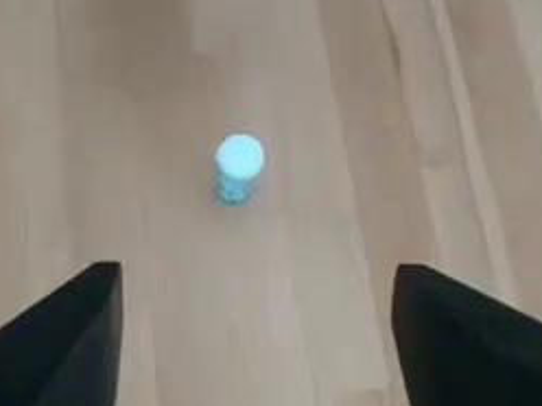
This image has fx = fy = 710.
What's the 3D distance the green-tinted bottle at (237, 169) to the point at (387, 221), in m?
About 0.123 m apart.
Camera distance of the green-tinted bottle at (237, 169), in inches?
Close to 16.1 in.
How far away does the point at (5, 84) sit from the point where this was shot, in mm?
Approximately 465 mm.
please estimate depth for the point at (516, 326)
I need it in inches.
The depth is 3.4 in.
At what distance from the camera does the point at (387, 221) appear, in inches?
18.8 in from the camera.
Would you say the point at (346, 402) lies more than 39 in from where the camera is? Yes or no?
no
